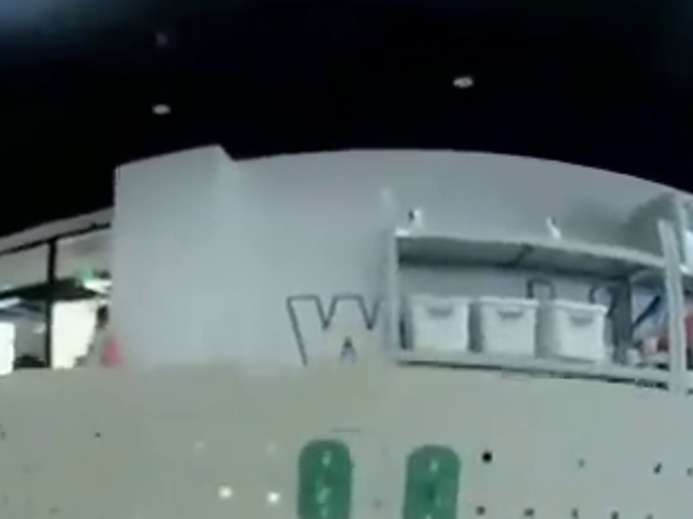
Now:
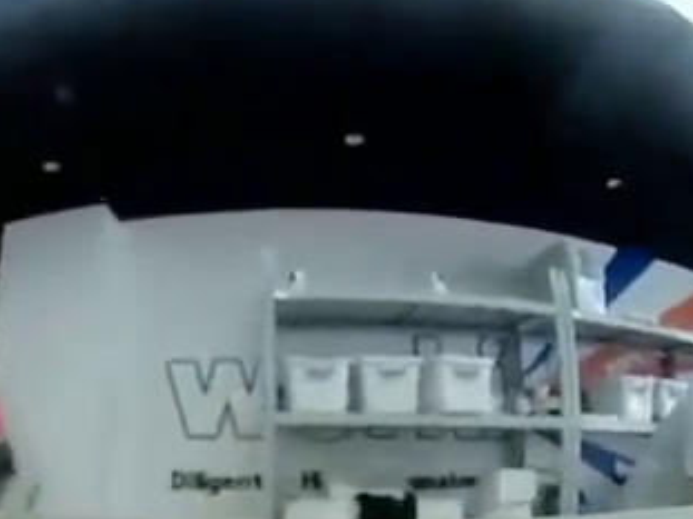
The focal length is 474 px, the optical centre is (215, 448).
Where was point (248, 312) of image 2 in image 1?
[368, 251]
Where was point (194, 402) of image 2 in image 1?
[315, 337]
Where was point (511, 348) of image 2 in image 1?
[622, 299]
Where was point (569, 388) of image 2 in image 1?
[676, 343]
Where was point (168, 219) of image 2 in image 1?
[282, 158]
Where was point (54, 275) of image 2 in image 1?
[171, 214]
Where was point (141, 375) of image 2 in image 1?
[262, 310]
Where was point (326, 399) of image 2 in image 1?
[447, 338]
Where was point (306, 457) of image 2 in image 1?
hidden
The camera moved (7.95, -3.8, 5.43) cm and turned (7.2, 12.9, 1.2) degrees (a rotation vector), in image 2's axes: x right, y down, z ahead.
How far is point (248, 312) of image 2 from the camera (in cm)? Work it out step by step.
Match in image 1: (368, 251)
Lens distortion: too large to triangulate
Estimated depth: about 265.0 cm
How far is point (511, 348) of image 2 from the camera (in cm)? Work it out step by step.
Match in image 1: (622, 299)
Lens distortion: too large to triangulate
Estimated depth: about 242.7 cm
